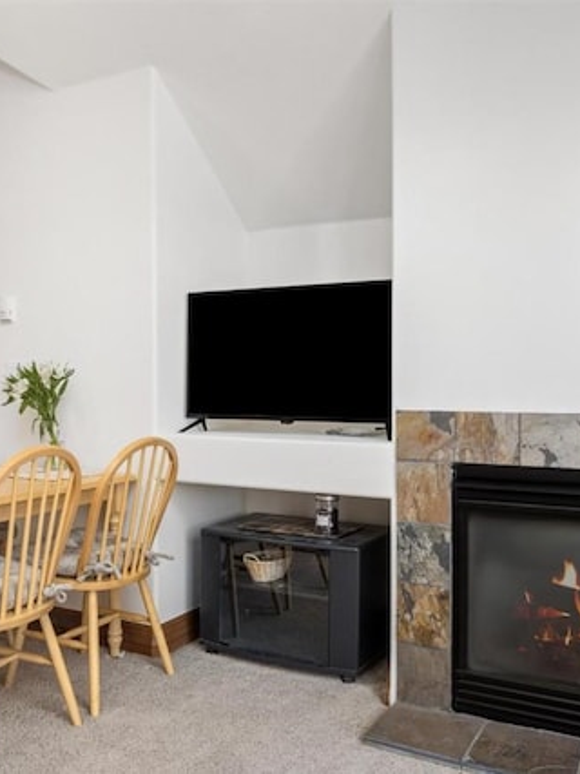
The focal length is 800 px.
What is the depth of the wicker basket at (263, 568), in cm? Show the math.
Opposite edges: (242, 561), (290, 561)
Real size: about 19.4 cm
Size in the image = 290 - 242 = 48 px
Distance from the camera = focal length * real size / size in the image = 800 * 19.4 / 48 = 323.3 cm
